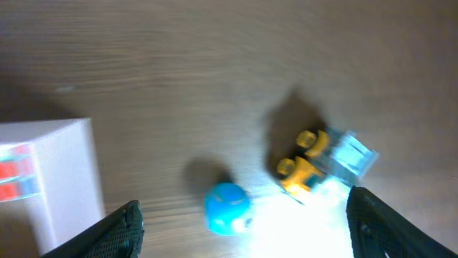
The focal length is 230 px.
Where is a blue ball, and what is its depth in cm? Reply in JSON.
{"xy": [227, 201], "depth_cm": 25.3}
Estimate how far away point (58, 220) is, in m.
0.204
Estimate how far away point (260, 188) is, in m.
0.313
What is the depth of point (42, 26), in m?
0.230
